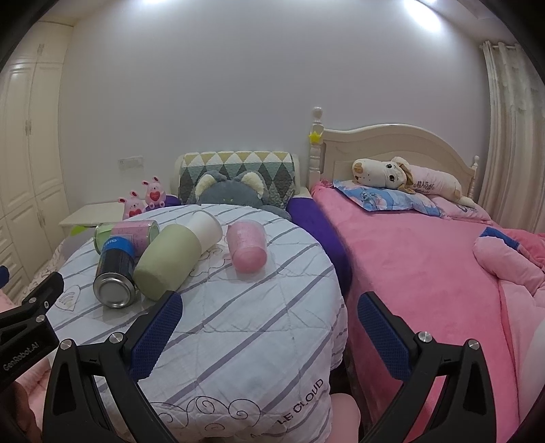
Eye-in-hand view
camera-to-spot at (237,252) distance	304mm
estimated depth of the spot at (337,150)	1188mm
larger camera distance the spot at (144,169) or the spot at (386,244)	the spot at (144,169)
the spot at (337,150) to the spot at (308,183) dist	288mm
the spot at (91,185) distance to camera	1272mm
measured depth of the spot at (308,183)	1283mm
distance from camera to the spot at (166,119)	1095mm
